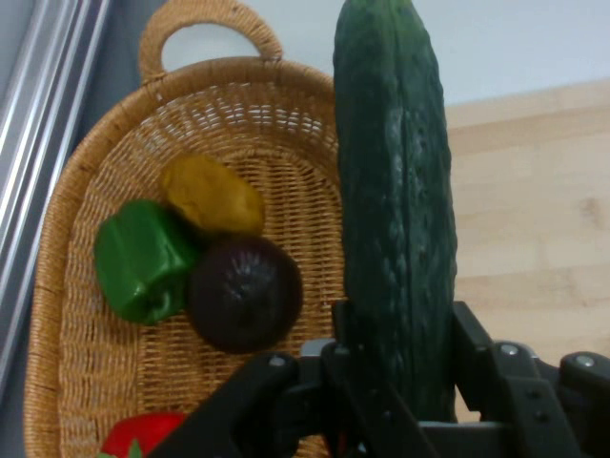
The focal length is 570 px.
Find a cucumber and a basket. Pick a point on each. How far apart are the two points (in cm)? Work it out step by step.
Cucumber: pixel (396, 209), depth: about 15.0 cm
Basket: pixel (86, 382), depth: about 42.3 cm
Offset in the image plane: about 21.8 cm
Depth offset = 42.3 - 15.0 = 27.3 cm
Straight-line distance = sqrt(offset in the image plane^2 + depth offset^2) = sqrt(21.8^2 + 27.3^2) = 34.9 cm
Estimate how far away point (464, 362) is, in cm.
15.0
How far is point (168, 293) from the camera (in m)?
0.408
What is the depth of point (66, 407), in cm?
40.9
